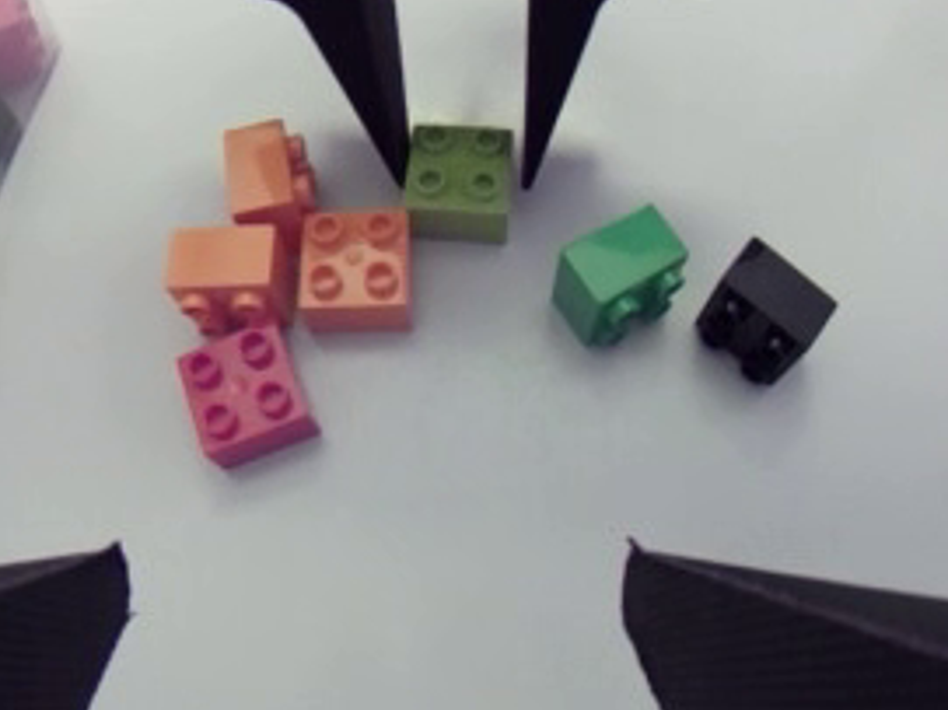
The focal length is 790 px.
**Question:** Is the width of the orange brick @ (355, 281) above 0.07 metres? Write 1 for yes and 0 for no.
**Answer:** 0

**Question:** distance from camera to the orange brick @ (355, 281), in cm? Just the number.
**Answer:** 22.6

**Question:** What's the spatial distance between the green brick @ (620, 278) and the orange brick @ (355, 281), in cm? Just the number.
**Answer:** 7.5

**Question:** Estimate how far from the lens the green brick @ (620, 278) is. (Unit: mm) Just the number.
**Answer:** 203

